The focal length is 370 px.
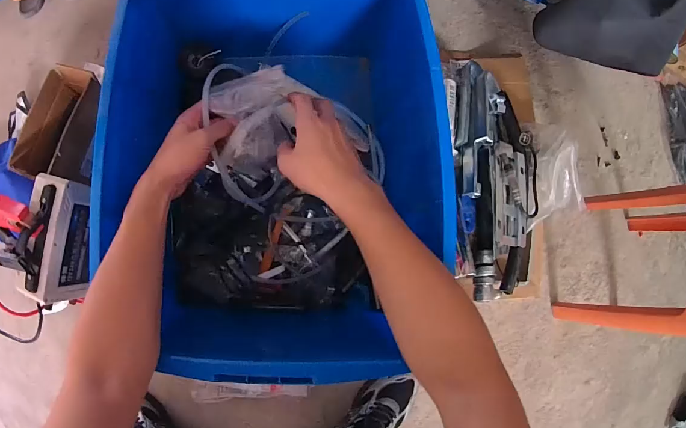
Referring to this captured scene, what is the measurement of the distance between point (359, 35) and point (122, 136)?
1.398 ft

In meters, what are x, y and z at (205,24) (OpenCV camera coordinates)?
(-0.234, -0.342, 0.570)

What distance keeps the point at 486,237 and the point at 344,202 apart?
14.29 inches

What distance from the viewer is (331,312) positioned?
64.3 cm

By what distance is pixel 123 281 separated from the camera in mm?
318

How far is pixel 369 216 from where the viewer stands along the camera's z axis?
0.37 metres

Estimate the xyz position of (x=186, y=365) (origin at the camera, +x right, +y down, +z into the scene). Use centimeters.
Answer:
(-16.3, 17.1, 35.8)

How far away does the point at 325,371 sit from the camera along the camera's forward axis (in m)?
0.39

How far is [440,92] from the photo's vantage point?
41.8 centimetres

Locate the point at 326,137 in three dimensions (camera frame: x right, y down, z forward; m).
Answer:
(-0.017, -0.084, 0.405)

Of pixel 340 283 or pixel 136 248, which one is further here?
pixel 340 283

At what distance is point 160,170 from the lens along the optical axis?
1.275ft

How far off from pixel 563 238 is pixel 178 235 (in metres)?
0.84

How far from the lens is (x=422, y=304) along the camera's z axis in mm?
328

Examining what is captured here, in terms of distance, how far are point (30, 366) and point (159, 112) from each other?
71.8 centimetres

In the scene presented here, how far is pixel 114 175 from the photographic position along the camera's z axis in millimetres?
386

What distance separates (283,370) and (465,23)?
2.725 ft

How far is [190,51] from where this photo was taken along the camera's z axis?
60.4 cm

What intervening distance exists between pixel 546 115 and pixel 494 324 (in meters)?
0.51
